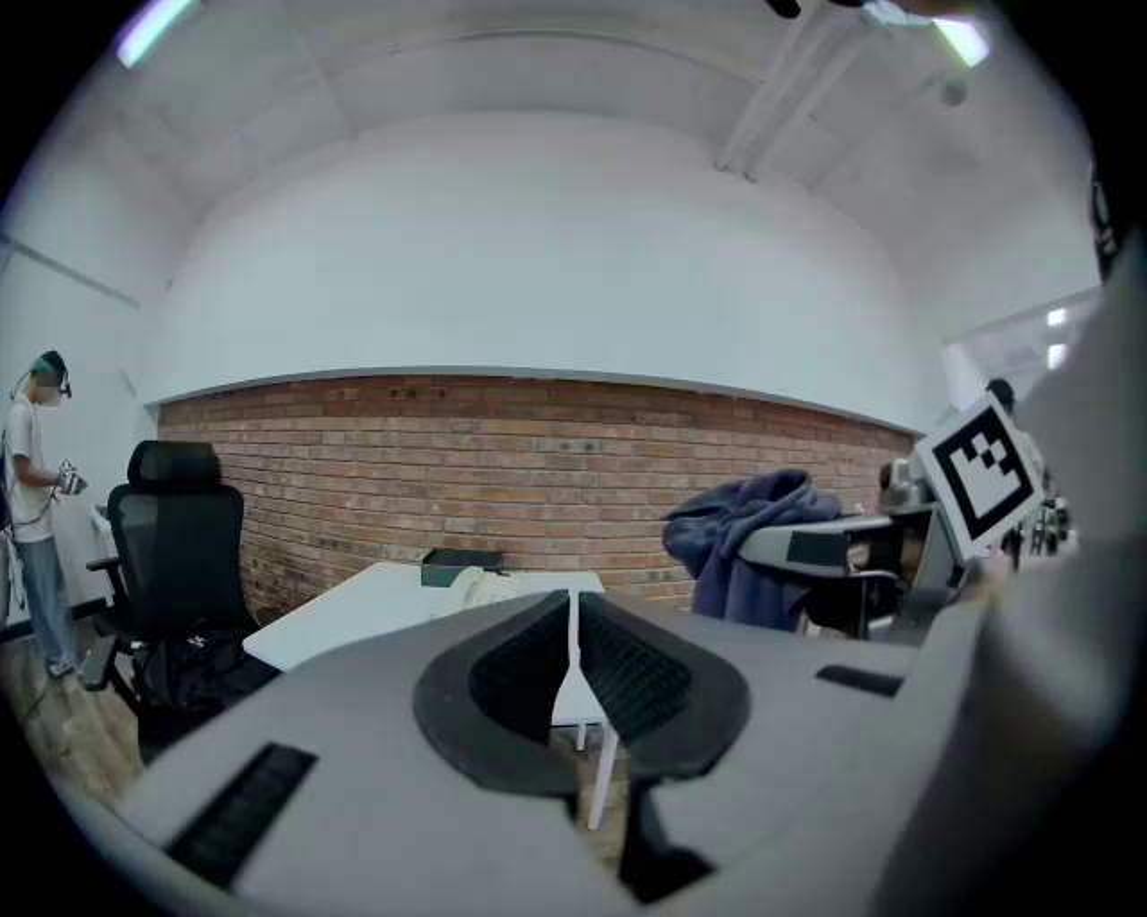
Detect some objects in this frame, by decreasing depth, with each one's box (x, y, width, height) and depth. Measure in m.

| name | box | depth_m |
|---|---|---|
| dark green box | [421, 548, 83, 39] | 0.736 |
| blue jacket | [663, 469, 178, 161] | 0.194 |

